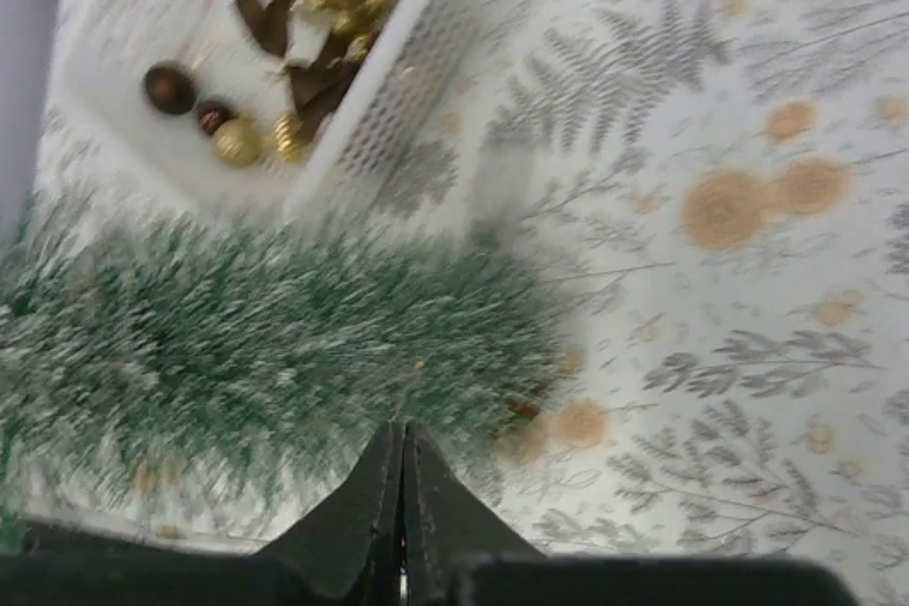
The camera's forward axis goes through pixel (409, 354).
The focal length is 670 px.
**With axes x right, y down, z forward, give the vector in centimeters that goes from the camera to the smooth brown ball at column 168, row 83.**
(-21.0, -23.8, 58.3)

